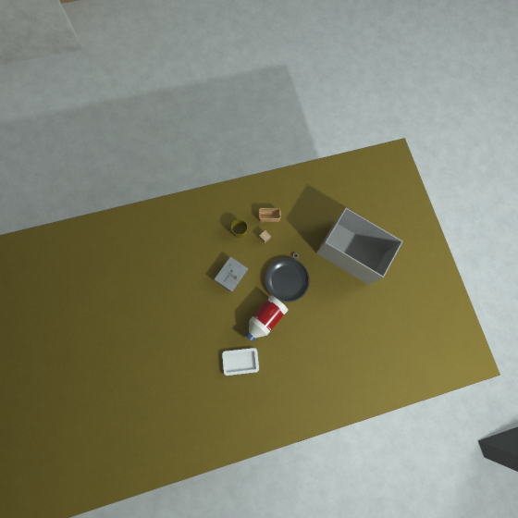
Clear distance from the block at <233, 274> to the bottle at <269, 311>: 0.092 m
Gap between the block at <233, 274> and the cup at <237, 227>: 0.067 m
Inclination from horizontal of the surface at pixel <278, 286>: 1 deg
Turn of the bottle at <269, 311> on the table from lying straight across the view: 49 deg
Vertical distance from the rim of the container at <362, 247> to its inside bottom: 0.118 m
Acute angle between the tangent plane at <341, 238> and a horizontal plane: 0 deg
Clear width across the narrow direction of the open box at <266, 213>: 0.031 m
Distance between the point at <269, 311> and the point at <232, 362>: 0.180 m
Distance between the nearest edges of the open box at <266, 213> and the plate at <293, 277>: 0.119 m
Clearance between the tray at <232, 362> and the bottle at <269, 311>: 0.020 m
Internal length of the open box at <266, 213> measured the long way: 0.060 m
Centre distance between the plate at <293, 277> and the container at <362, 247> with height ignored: 0.220 m
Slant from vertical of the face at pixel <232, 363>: 90 deg
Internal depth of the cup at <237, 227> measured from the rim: 0.033 m
